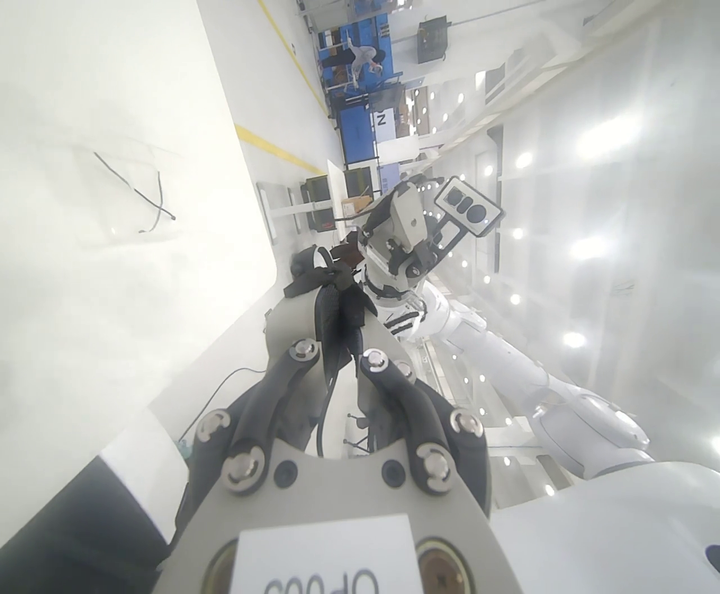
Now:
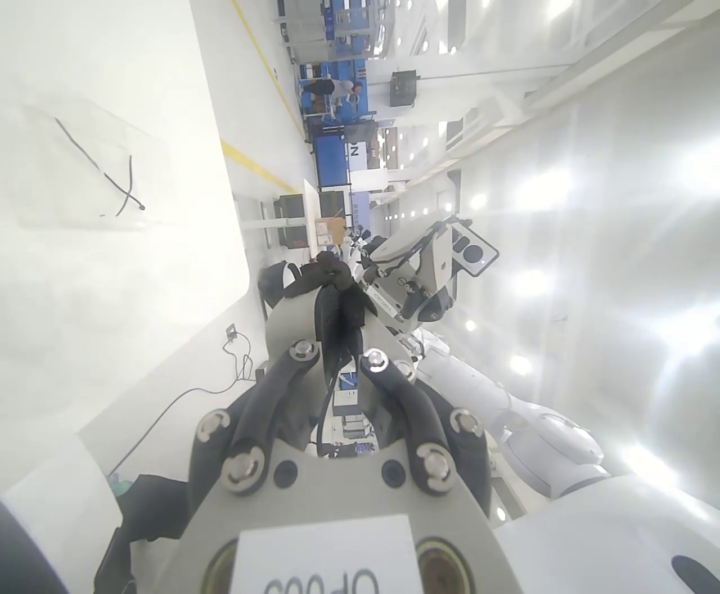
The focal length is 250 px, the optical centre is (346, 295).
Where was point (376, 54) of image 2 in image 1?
[400, 4]
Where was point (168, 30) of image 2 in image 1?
[178, 39]
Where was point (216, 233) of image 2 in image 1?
[241, 230]
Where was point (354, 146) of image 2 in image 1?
[381, 114]
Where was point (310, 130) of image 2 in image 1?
[333, 104]
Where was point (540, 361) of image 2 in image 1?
[598, 335]
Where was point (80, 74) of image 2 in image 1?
[108, 106]
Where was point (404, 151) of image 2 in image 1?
[436, 112]
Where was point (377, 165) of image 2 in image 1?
[406, 132]
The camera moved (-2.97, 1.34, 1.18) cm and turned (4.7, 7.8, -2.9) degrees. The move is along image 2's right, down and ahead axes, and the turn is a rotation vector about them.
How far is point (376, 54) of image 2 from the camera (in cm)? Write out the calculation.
In image 1: (400, 4)
Lens distortion: small
Without the rotation = (400, 4) rotated by (-4.7, -7.8, 2.9) degrees = (375, 56)
Shift in y = 56 - 54 = 2 px, too small to triangulate
Depth ~ 455.3 cm
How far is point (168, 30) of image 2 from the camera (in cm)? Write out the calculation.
In image 1: (178, 39)
Lens distortion: small
Without the rotation = (178, 39) rotated by (-4.7, -7.8, 2.9) degrees = (154, 47)
Shift in y = 47 - 30 = 17 px
Pixels from centre = 47 - 295 = -248 px
Depth = (focal length * move down - pixels from centre * move ahead) / shift = (250 * 1.34 - (-248) * 1.18) / 17 = (335 - (-292.64)) / 17 = 627.64 / 17 = 36.9 cm
